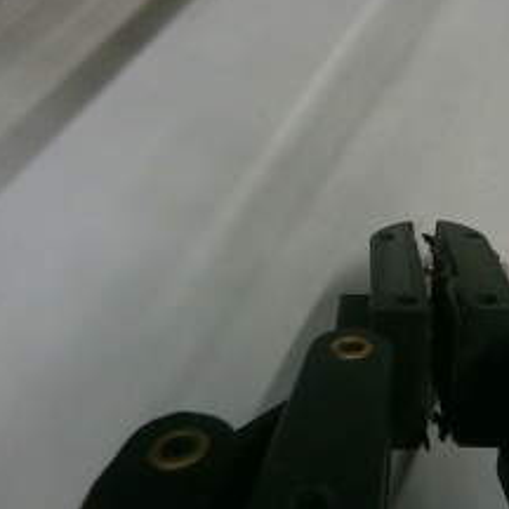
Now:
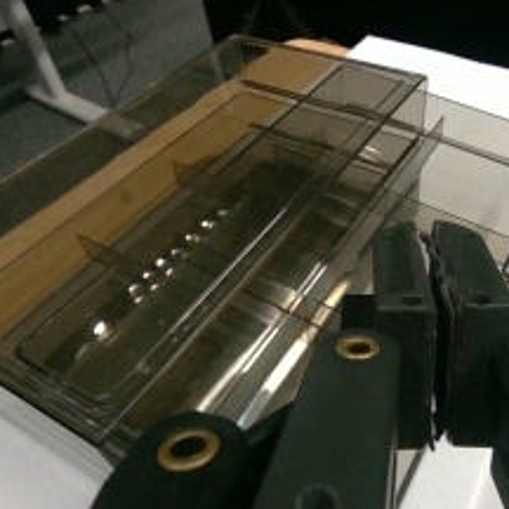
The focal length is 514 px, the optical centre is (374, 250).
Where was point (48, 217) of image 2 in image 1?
out of view
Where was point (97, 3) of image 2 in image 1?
out of view
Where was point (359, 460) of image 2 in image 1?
on the gripper
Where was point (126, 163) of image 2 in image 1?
out of view
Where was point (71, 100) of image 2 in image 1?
out of view
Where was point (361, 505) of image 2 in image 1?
on the gripper
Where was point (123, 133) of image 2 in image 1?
out of view
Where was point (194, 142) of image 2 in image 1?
out of view
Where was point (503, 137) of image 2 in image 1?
out of view
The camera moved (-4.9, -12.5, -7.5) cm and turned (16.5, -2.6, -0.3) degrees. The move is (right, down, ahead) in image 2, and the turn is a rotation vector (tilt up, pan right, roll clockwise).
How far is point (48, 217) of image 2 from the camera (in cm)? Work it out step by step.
In image 1: out of view, so can't triangulate
Depth ~ 24.8 cm
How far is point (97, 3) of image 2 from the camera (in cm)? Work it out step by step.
In image 1: out of view, so can't triangulate
Depth ~ 212.8 cm
